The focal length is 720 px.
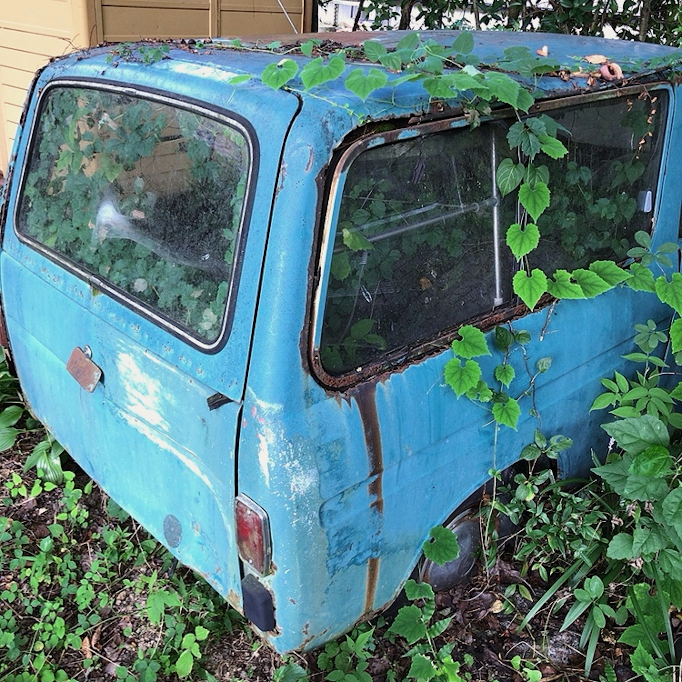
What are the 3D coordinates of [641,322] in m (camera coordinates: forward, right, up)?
(2.66, 1.11, 0.07)

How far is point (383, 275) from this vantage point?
1.83m

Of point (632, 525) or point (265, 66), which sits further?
point (632, 525)

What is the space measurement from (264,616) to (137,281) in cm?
99

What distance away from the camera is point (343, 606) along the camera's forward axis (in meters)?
1.96

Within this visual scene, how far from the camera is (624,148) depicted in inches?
97.3

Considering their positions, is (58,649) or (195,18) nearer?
(58,649)

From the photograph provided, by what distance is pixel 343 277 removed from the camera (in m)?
1.74

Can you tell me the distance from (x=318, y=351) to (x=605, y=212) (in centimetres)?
132

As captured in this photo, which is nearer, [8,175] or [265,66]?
[265,66]

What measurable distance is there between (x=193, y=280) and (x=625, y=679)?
74.6 inches

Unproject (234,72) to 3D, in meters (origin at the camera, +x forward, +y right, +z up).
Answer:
(1.86, -0.28, 0.70)

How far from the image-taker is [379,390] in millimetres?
1819

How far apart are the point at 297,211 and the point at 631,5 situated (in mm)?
5561

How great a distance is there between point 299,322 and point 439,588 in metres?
1.35

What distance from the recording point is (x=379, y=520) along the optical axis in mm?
1932

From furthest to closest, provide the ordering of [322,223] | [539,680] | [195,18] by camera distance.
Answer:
[195,18], [539,680], [322,223]

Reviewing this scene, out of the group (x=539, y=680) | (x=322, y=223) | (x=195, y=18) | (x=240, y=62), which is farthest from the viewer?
(x=195, y=18)

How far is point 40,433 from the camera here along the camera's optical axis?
135 inches

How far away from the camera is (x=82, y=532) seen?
2902 millimetres

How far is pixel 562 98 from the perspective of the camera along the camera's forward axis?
213 centimetres

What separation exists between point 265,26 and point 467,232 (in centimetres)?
435

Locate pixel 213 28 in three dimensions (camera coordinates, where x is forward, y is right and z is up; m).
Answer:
(5.27, -0.94, 2.29)
